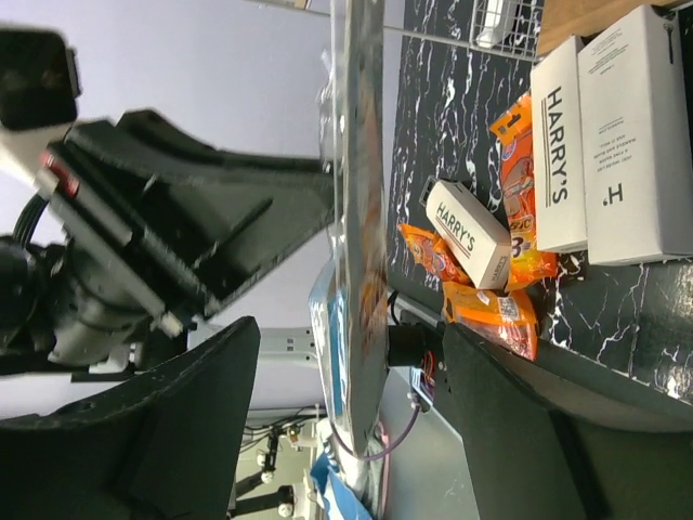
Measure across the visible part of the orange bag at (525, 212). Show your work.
Physical size ≈ 17.6 cm
Edges: (514, 104), (533, 283)
Size in pixels = sqrt((533 - 514)^2 + (283 - 104)^2) = 180 px
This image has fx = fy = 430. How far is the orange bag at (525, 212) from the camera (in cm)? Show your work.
Depth = focal length * physical size / size in pixels = 430 * 17.6 / 180 = 42.0 cm
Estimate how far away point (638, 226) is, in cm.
26.6
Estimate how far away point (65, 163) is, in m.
0.17
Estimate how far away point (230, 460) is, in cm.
12.1
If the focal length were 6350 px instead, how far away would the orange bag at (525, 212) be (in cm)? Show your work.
Depth = focal length * physical size / size in pixels = 6350 * 17.6 / 180 = 620.9 cm
